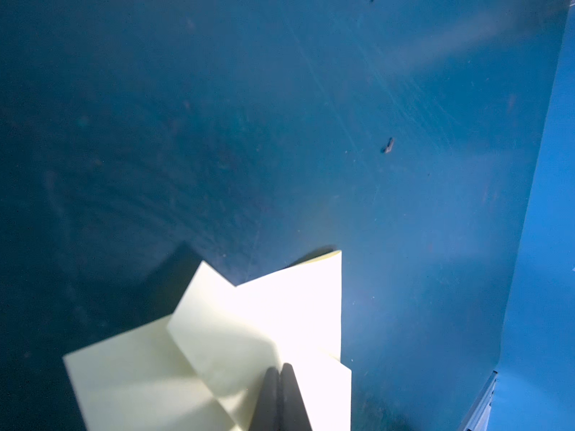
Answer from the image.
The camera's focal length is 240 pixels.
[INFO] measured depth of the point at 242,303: 80 millimeters
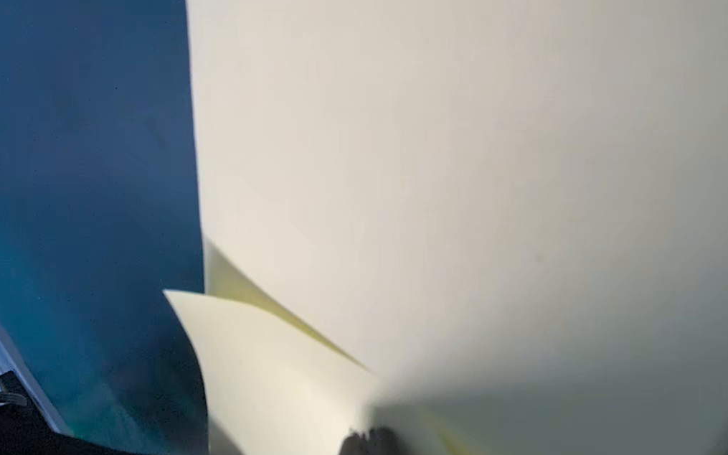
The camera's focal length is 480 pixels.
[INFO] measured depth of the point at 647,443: 60 millimeters
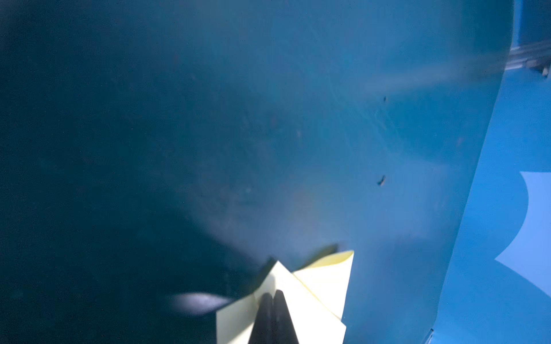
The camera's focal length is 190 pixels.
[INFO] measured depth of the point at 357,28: 106 millimeters
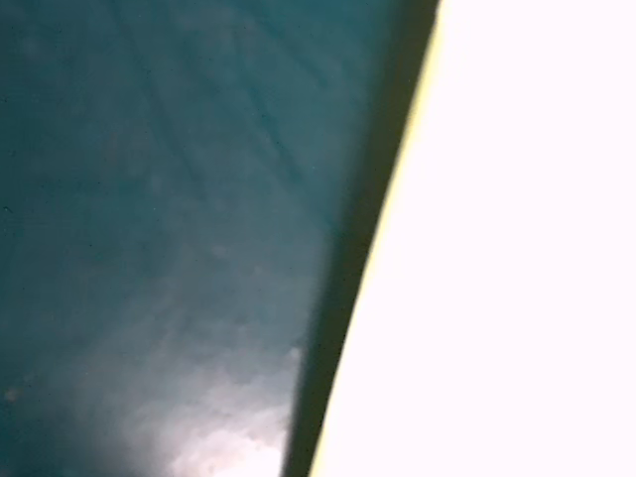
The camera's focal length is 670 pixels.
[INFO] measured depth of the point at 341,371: 81 millimeters
